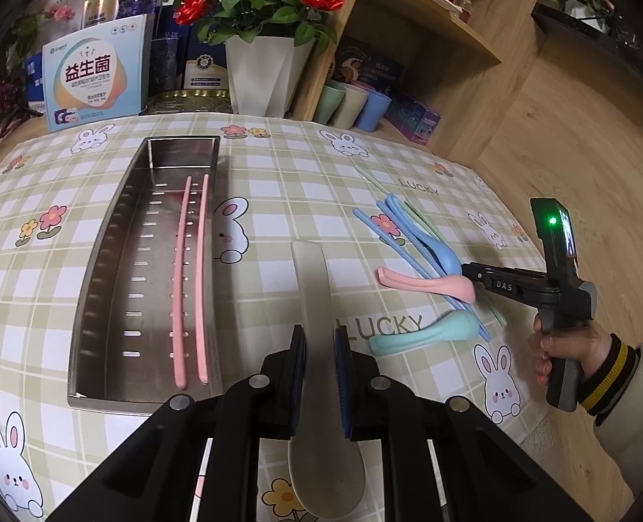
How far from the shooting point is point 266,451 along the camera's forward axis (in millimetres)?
131

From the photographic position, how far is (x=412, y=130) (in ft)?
2.162

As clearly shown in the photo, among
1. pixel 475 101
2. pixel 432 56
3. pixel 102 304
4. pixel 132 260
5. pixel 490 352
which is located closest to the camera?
pixel 102 304

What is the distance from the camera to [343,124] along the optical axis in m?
0.552

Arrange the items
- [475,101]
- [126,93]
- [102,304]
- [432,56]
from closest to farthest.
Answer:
[102,304], [126,93], [475,101], [432,56]

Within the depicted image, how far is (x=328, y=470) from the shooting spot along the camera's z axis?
88 mm

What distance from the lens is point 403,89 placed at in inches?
28.70

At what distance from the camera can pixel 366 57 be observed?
21.42 inches

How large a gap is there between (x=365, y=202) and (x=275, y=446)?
29.3 cm

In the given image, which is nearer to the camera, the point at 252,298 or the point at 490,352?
the point at 252,298

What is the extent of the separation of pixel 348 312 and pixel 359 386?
0.141 m

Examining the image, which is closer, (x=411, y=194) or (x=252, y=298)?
(x=252, y=298)

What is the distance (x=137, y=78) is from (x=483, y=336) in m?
0.724

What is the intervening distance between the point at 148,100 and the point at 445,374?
0.726m

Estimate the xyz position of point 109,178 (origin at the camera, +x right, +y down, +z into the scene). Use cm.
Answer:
(-25.8, -10.3, 22.8)

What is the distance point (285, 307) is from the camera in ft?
0.666

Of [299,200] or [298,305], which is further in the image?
[299,200]

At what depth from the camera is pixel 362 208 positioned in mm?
322

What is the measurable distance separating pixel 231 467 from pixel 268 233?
0.219m

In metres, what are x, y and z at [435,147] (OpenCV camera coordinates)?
(0.332, -0.333, 0.659)

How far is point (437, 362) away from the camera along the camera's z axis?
210 mm

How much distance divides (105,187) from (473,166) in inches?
34.25

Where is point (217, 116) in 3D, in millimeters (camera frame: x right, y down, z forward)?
(-184, -259, 388)
